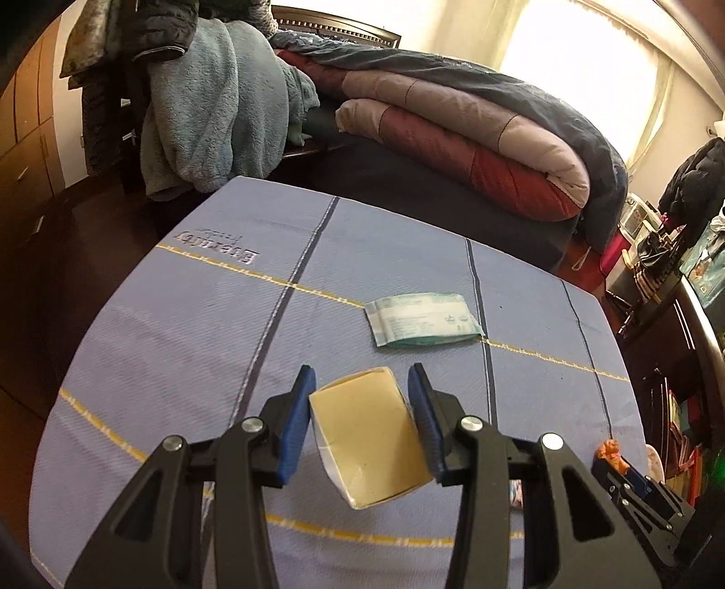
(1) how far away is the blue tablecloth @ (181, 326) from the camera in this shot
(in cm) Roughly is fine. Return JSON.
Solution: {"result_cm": 16}
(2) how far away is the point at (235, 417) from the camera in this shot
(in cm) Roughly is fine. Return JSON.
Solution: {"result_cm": 14}
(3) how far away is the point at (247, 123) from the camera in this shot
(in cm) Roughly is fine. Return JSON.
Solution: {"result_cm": 38}
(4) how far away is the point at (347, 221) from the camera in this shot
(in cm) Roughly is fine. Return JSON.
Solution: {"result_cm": 29}
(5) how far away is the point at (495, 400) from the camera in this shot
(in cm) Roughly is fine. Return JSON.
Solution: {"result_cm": 18}
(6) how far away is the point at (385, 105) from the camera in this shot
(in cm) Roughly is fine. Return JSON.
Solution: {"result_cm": 49}
